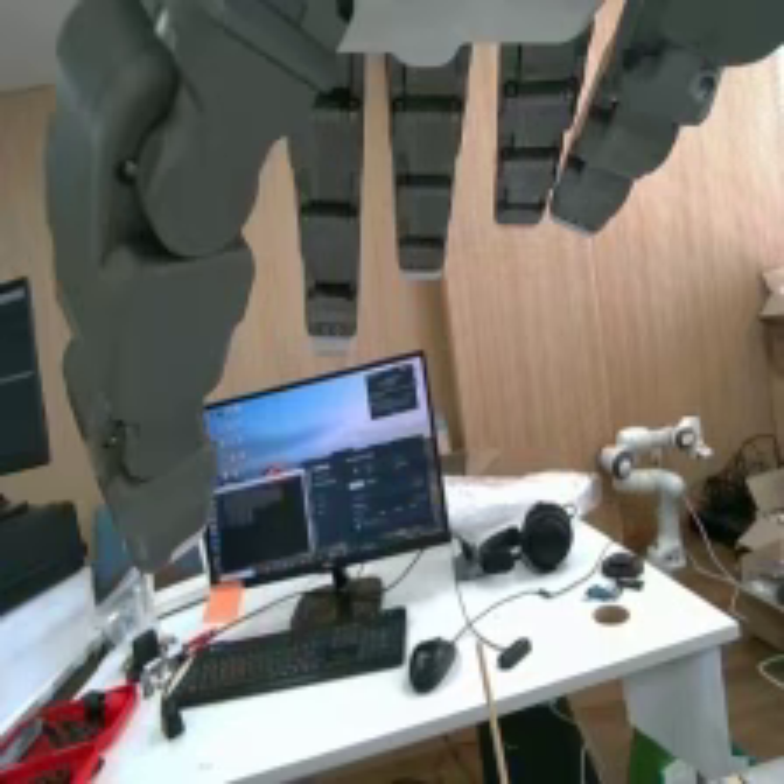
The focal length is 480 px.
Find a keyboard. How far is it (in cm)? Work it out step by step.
Pixel: (288, 659)
Opposite edges: (184, 678), (404, 636)
Span in pixels = √((404 − 184)² + (678 − 636)²) = 224 px
True span ≈ 42.3 cm
Distance = focal length × true span ÷ span in pixels = 480 × 42.3 ÷ 224 = 90.6 cm
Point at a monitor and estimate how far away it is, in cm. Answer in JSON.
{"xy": [337, 470], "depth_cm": 105.7}
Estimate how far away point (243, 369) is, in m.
2.718
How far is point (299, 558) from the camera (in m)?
1.049
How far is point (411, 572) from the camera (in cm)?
115.9
